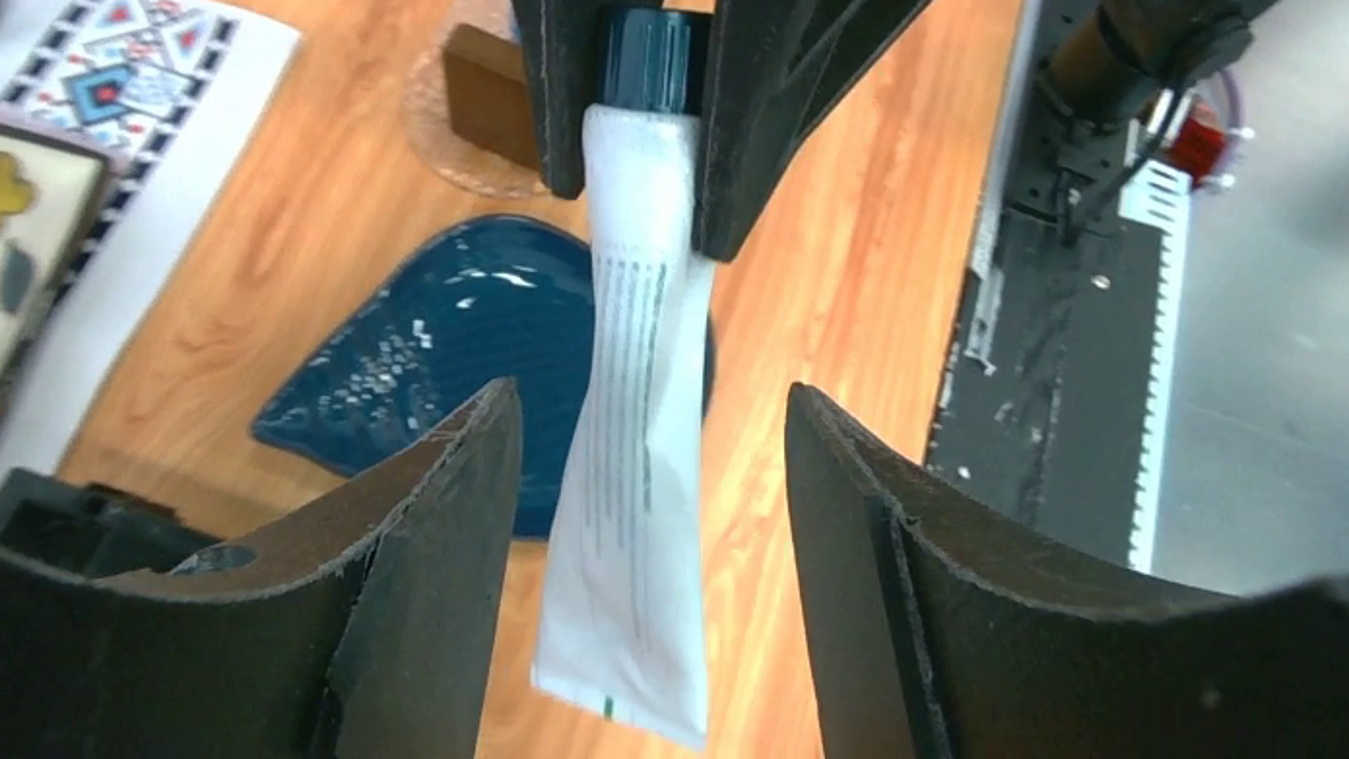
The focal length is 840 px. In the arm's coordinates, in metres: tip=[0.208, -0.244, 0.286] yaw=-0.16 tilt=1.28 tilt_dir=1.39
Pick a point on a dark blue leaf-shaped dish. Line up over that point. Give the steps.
Dark blue leaf-shaped dish: at (476, 317)
Spot straight below the gripper: (640, 430)
Offset right in the picture ~ -0.065 m
Offset up in the picture ~ 0.106 m
Picture right, in the arm's axes = (cos(yaw), sin(yaw)) = (cos(-0.16), sin(-0.16)) = (0.987, -0.159)
Picture up, in the arm's axes = (-sin(yaw), cos(yaw)) = (0.159, 0.987)
Move = offset right * picture right + offset up * picture up = -0.065 * (0.987, -0.159) + 0.106 * (0.159, 0.987) = (-0.047, 0.115) m
Goal = tip + move = (0.208, -0.244) + (-0.047, 0.115) = (0.161, -0.129) m
Distance to move = sqrt((-0.047)**2 + 0.115**2) = 0.124 m
Lined up already (within 0.02 m)? 0.124 >= 0.02, so no
